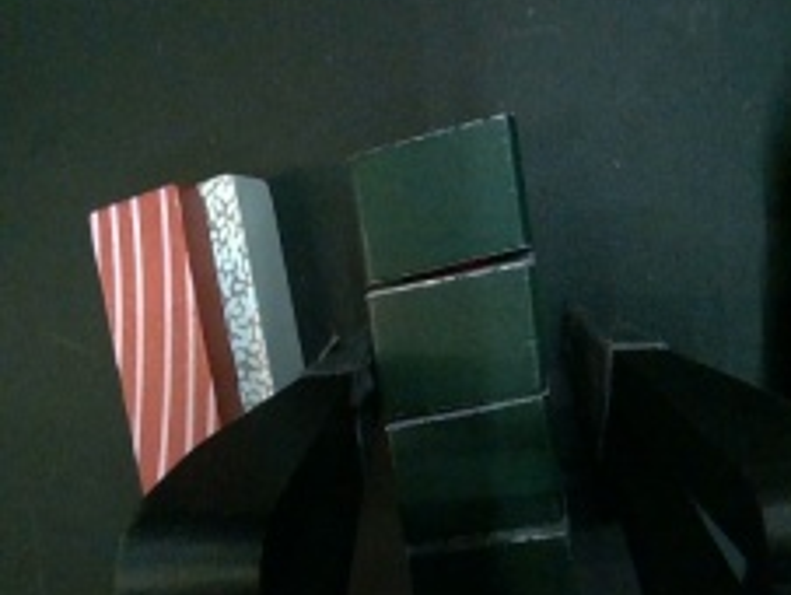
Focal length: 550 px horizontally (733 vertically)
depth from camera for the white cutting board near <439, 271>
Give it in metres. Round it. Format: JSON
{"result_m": null}
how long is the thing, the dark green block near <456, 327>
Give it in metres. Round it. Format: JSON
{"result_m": 0.04}
